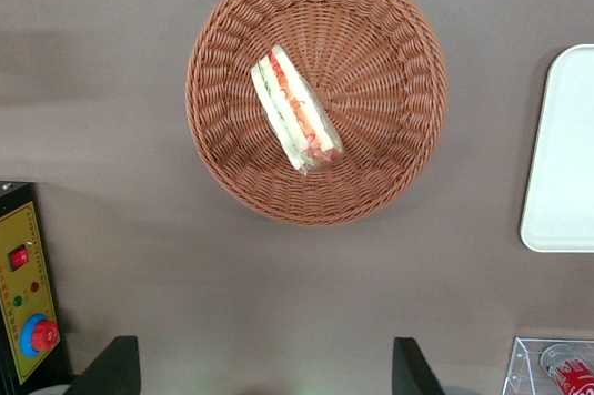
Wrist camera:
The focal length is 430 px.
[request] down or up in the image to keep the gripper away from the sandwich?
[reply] Down
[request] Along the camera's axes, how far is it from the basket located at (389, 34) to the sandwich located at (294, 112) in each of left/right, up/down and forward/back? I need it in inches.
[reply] Left by 4.2 inches, down by 3.9 inches, back by 1.9 inches
